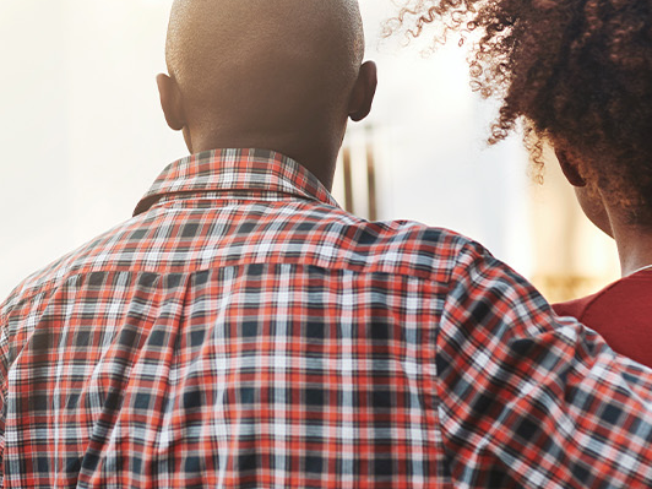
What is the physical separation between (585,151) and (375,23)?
3064mm

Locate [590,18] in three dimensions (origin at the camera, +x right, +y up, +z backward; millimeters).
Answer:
(214, 184, -1076)

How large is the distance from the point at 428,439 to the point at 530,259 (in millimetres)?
3886

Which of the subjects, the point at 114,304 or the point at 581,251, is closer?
the point at 114,304

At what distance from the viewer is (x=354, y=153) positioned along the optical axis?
15.8 ft

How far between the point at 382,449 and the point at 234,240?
0.67 ft

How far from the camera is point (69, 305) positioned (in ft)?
3.41

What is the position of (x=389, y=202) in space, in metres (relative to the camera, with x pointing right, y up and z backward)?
(0.23, 0.15, -4.74)

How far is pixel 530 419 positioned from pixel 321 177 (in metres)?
0.31

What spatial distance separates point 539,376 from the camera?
88cm

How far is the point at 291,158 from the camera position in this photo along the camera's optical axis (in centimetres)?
106

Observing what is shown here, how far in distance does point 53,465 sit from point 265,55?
0.38 m

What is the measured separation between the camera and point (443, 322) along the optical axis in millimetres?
908

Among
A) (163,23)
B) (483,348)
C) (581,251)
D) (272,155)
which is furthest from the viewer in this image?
(581,251)

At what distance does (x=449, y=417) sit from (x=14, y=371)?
0.38 metres

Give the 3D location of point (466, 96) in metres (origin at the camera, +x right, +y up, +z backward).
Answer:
(0.49, 0.53, -4.65)

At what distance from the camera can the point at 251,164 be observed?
1044mm

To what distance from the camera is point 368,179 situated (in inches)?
188

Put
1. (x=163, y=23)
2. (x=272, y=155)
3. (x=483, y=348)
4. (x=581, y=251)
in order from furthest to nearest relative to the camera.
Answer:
(x=581, y=251) → (x=163, y=23) → (x=272, y=155) → (x=483, y=348)

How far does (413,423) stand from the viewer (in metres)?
0.90

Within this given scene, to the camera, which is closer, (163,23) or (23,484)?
(23,484)

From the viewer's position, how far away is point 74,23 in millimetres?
4397
